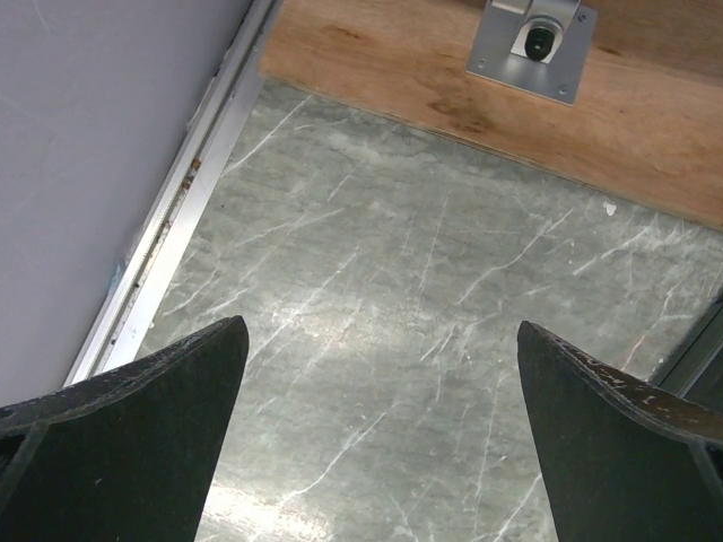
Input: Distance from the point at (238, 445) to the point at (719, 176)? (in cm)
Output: About 46.4 cm apart.
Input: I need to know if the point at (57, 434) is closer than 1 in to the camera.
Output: nope
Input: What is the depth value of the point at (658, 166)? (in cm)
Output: Estimated at 40.6 cm.
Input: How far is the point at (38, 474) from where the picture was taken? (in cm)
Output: Depth: 6.8 cm.
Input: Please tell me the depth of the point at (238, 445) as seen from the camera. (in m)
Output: 0.385 m or so.
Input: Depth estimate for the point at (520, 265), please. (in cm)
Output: The camera is 40.4 cm from the point at (520, 265).
